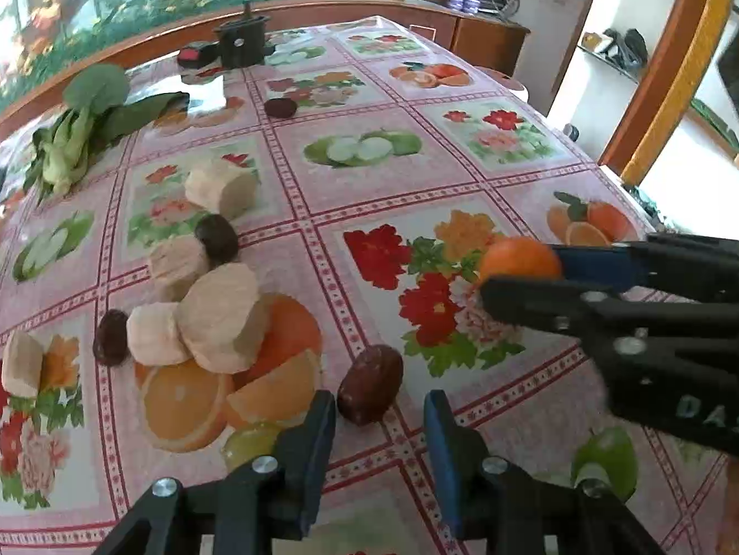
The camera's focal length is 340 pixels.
Q1. A speaker who always confuses left and right asks for 'the right one' of the dark brown fruit near 215,231 and the dark brown wrinkled date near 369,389 in this picture. Which do they actually want, the dark brown fruit near 215,231 or the dark brown wrinkled date?
A1. the dark brown fruit

Q2. If the robot pushed the dark brown fruit near 215,231 sideways toward the dark brown wrinkled date, would it push to the right or left, as seen by the camera?
A2. right

